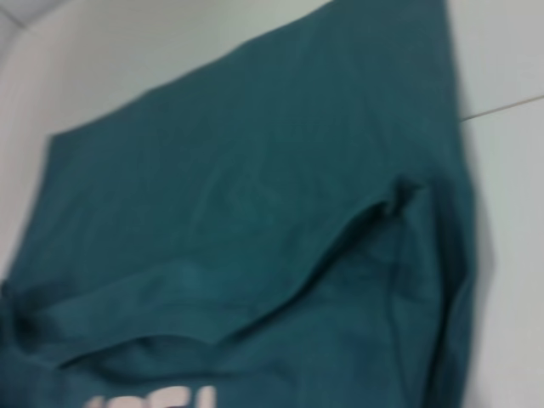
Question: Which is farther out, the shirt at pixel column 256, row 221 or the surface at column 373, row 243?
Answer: shirt at pixel column 256, row 221

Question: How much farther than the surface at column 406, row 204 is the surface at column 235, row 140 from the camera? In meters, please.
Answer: 0.145

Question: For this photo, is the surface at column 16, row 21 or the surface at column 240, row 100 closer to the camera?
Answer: surface at column 240, row 100

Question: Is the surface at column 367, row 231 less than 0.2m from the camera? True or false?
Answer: False

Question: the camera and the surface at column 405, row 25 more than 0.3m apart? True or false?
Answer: True

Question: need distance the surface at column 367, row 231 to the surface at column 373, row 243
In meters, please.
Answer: 0.011

